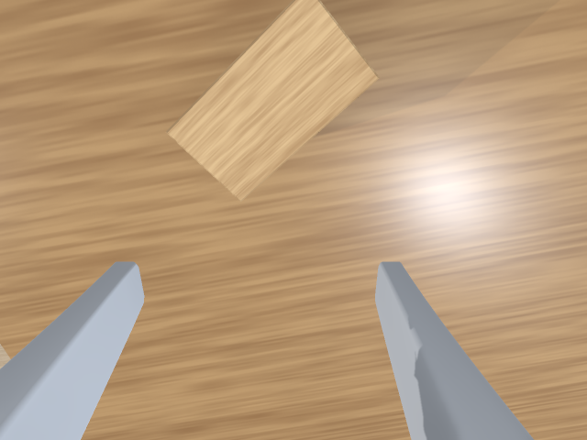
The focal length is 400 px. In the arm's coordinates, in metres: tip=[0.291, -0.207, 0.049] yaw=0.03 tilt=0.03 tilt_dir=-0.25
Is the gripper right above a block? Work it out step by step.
Block: at (273, 97)
Spot straight below the gripper: (268, 151)
Error right in the image ≈ 0.005 m
Error up in the image ≈ 0.043 m
Image right, in the arm's axes = (cos(yaw), sin(yaw)) = (cos(0.03), sin(0.03)) = (1.000, 0.030)
Image up, in the arm's axes = (-sin(yaw), cos(yaw)) = (-0.030, 1.000)
Move = error right × image right + error up × image up = 0.005 × (1.000, 0.030) + 0.043 × (-0.030, 1.000) = (0.004, 0.043) m
Target = tip + move = (0.291, -0.207) + (0.004, 0.043) = (0.295, -0.164) m
Distance to move = √(0.004² + 0.043²) = 0.043 m
Lined up (within 0.02 m)? 0.043 ≥ 0.02, so no
